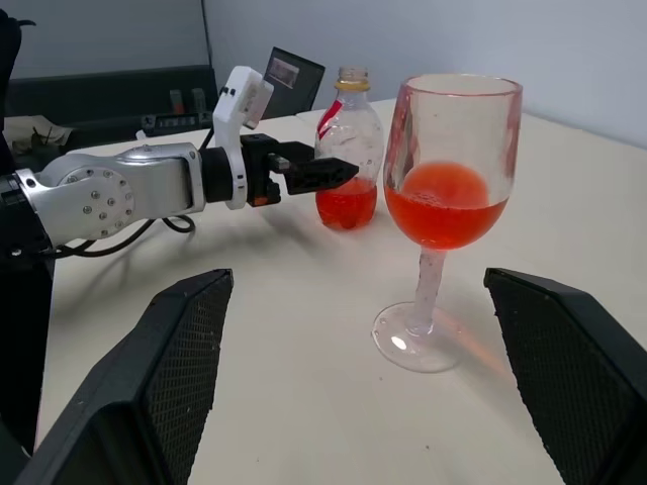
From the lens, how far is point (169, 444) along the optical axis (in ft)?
0.213

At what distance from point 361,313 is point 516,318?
21.8 centimetres

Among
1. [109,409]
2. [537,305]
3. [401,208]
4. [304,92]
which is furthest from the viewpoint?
[304,92]

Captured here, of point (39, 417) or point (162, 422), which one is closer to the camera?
point (162, 422)

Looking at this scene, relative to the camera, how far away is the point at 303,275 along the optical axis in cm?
34.2

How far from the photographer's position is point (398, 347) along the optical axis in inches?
10.87

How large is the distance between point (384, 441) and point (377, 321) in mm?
91

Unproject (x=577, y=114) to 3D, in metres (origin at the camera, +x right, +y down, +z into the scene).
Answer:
(0.432, -0.217, 0.656)

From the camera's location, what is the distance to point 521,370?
0.290 ft

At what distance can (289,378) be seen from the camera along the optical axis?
0.847ft

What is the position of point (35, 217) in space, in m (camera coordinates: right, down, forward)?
(-0.196, -0.018, 0.270)

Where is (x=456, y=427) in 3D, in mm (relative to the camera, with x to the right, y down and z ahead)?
(79, 106, 228)

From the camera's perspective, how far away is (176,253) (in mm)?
371

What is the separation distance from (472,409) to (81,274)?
0.331 m

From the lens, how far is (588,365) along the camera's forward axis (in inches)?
2.60

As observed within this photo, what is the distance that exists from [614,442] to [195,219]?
0.404 meters

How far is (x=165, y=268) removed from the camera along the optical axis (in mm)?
352

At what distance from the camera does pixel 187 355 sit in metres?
0.073

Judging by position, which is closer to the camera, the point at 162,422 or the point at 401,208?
the point at 162,422

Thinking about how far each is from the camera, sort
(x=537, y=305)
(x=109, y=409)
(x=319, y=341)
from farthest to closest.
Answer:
(x=319, y=341) → (x=537, y=305) → (x=109, y=409)

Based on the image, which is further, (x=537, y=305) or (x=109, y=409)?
(x=537, y=305)

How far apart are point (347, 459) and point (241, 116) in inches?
10.66

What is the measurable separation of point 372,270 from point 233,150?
0.524 ft
